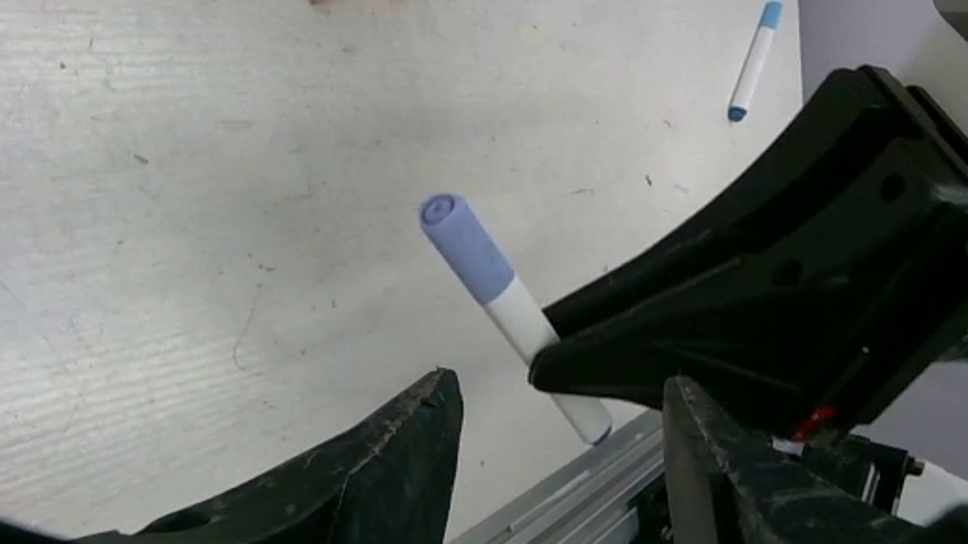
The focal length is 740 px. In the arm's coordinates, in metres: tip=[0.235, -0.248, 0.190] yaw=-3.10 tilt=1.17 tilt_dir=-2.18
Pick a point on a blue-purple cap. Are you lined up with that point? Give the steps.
Blue-purple cap: at (453, 226)
Spot straight below the gripper: (156, 337)
Error right in the picture ≈ 0.008 m
Error up in the picture ≈ 0.035 m
Picture right, in the arm's axes = (cos(yaw), sin(yaw)) = (cos(-3.10), sin(-3.10)) = (-0.999, -0.042)
Picture up, in the arm's axes = (-sin(yaw), cos(yaw)) = (0.042, -0.999)
Move = error right · picture right + error up · picture up = 0.008 · (-0.999, -0.042) + 0.035 · (0.042, -0.999) = (-0.007, -0.035) m
Target = tip + move = (0.235, -0.248) + (-0.007, -0.035) = (0.228, -0.283) m
Length of the move = √((-0.007)² + (-0.035)²) = 0.036 m
Lined up (within 0.02 m)? 0.036 ≥ 0.02, so no
